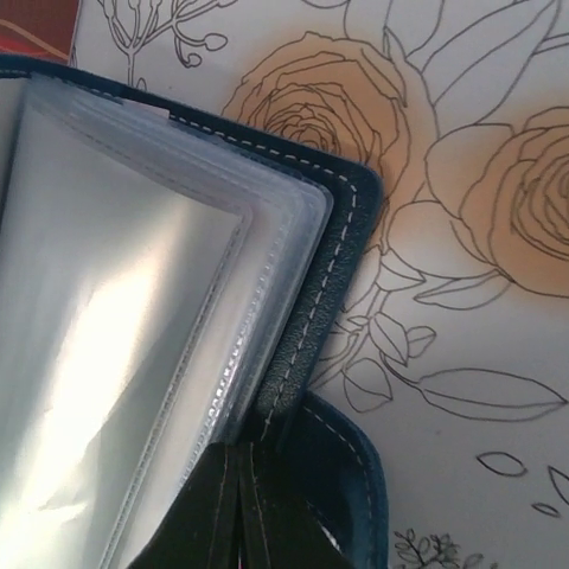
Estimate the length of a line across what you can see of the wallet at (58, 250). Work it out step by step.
Real size ≈ 9.8 cm
Opposite edges: (58, 529), (59, 65)
Size in pixels = √((59 − 58)² + (529 − 65)²) = 464 px
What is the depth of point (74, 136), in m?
0.09
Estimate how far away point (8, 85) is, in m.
0.10
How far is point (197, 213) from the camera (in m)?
0.09
